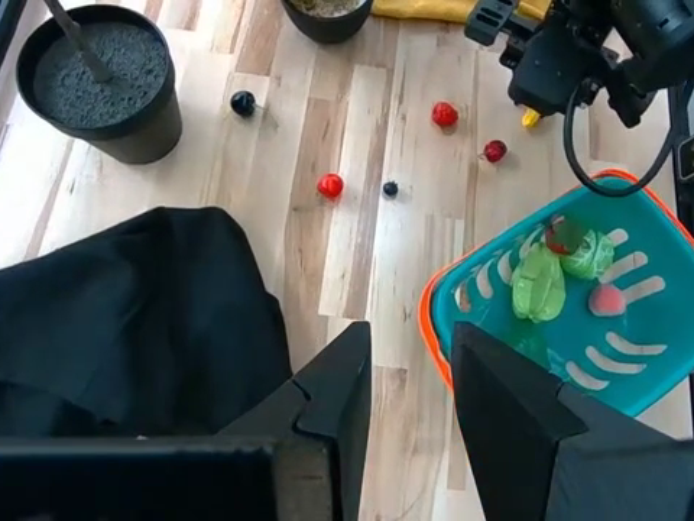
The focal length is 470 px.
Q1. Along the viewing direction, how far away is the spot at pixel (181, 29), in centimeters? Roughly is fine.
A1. Approximately 52cm.

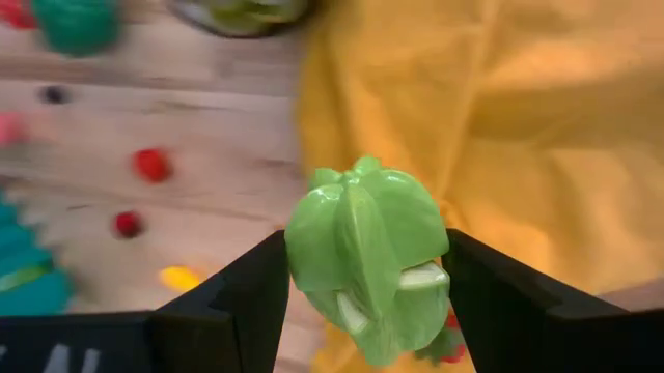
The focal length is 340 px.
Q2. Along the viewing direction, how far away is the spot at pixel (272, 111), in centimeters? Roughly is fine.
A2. Approximately 23cm.

